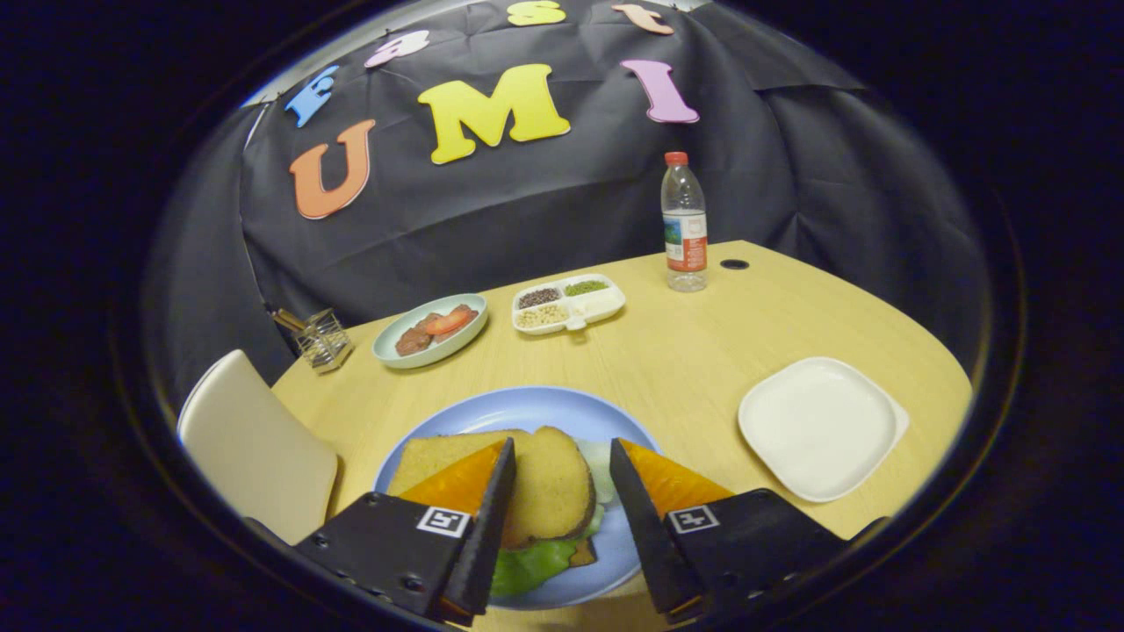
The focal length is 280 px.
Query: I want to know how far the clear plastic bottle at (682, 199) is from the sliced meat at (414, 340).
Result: 46.6 cm
